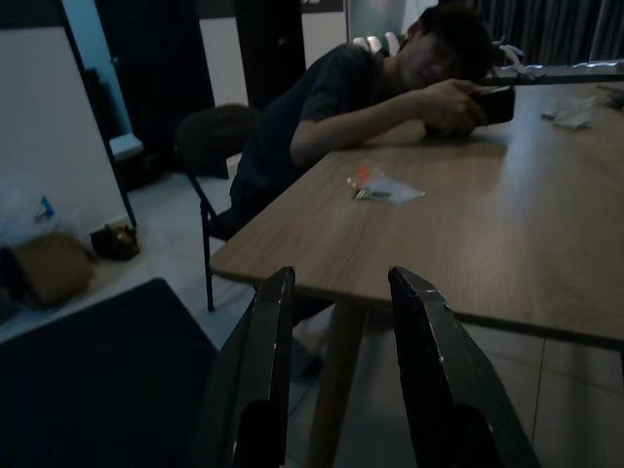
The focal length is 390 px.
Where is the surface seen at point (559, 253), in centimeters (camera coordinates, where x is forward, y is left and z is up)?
(35.4, -21.9, -1.4)

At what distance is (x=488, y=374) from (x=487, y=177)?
0.509 m

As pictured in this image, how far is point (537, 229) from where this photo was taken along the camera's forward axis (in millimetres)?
394

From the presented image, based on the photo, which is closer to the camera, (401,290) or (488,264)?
(401,290)

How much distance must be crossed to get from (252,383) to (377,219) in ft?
1.295

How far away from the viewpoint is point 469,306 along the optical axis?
302 mm

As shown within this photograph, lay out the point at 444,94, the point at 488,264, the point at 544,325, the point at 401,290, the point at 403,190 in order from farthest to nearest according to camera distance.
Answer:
1. the point at 444,94
2. the point at 403,190
3. the point at 488,264
4. the point at 544,325
5. the point at 401,290

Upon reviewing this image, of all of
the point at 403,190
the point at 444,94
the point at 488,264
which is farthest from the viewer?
the point at 444,94

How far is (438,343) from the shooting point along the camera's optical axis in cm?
7.5

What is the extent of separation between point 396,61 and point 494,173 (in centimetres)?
45.8

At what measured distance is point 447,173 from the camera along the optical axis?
1.834 ft

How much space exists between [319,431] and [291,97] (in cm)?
68.9

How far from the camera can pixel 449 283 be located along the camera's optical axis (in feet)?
1.081

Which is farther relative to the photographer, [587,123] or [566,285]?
[587,123]

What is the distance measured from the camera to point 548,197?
456 mm

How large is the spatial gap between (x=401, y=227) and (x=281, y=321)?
0.360m

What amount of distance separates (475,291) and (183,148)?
2.990 ft

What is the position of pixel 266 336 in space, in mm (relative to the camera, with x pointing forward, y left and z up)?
(77, 9, -19)

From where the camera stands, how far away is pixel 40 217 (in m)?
1.390

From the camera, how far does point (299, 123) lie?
749mm

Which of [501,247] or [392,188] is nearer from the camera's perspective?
[501,247]

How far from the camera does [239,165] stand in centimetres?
102.4

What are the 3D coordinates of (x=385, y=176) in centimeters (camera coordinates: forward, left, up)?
(56.6, -10.2, 8.6)
